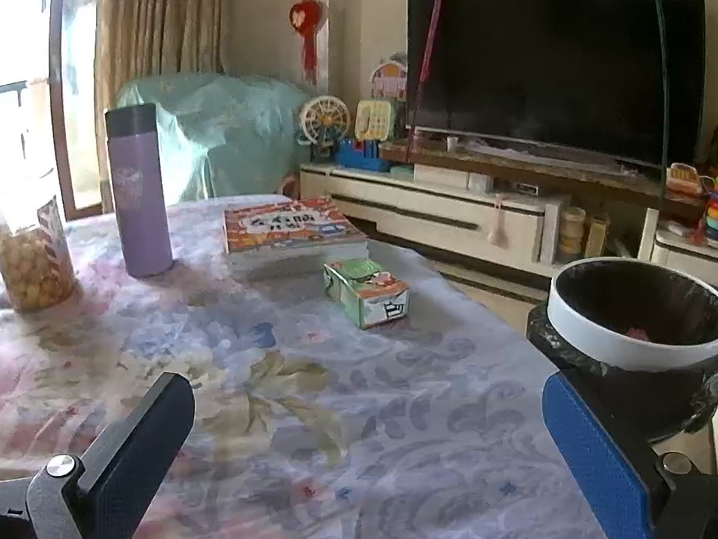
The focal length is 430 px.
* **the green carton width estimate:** 72 mm
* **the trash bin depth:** 281 mm
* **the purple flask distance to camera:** 424 mm
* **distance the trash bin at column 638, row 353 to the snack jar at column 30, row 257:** 578 mm
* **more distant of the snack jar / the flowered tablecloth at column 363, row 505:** The snack jar
